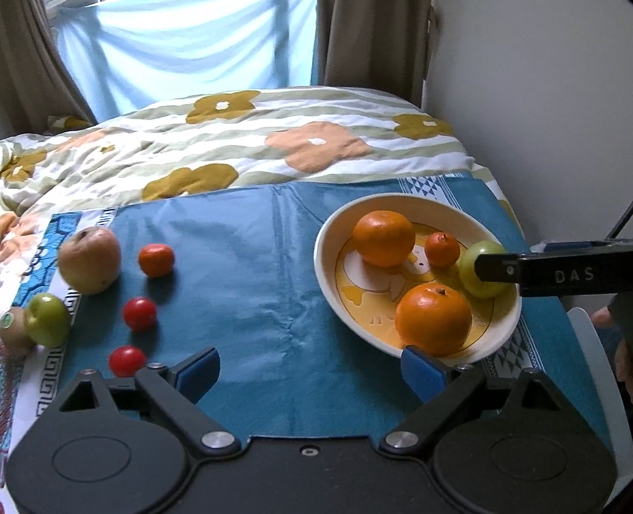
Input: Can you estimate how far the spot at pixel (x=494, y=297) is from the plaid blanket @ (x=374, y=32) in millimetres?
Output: not in this picture
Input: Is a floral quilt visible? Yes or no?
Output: yes
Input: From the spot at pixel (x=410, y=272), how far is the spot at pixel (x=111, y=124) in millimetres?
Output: 1272
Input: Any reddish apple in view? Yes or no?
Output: yes
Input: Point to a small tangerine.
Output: (x=442, y=249)
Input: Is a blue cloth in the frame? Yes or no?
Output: yes
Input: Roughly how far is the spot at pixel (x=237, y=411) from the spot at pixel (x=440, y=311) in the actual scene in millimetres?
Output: 165
